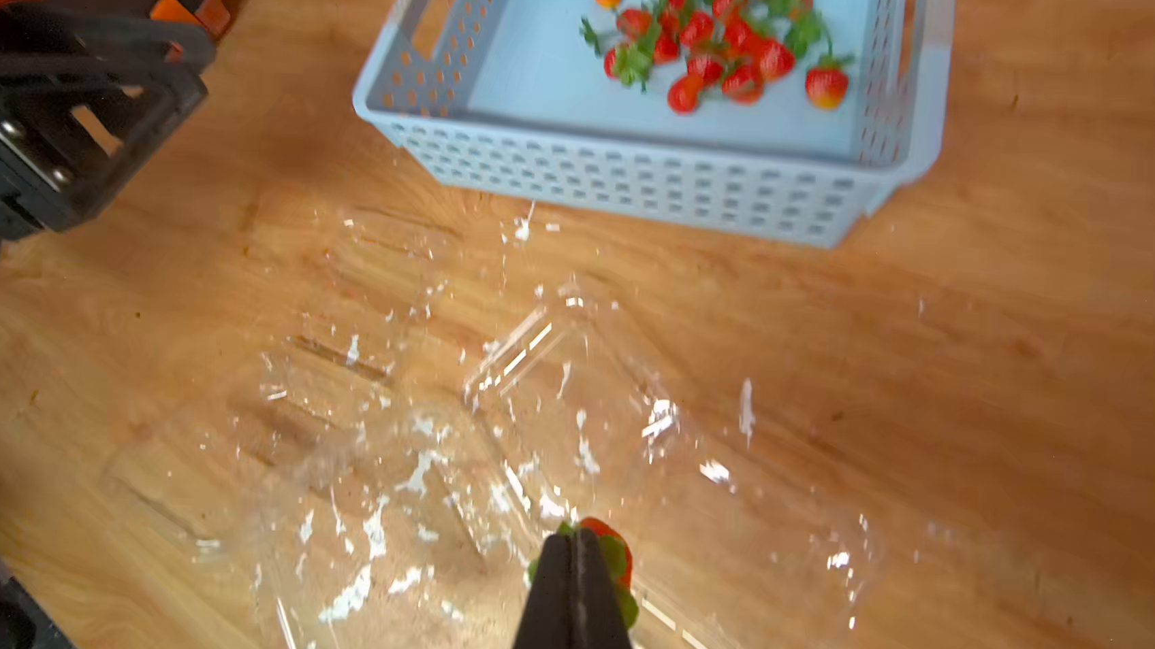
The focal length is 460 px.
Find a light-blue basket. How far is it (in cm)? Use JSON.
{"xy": [602, 143], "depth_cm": 22.7}
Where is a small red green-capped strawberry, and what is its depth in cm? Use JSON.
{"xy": [684, 95], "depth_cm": 30.3}
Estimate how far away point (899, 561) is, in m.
0.210
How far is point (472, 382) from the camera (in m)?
0.287
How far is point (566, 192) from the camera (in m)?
0.290
